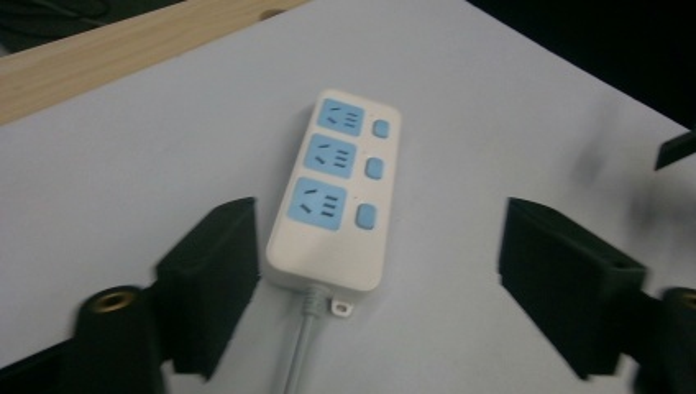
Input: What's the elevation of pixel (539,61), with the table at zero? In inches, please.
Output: 0.0 inches
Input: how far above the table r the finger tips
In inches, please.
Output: 5.2 inches
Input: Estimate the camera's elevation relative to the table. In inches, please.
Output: 8.9 inches
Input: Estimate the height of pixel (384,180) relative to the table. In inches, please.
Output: 1.1 inches
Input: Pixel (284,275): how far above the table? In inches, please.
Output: 0.8 inches
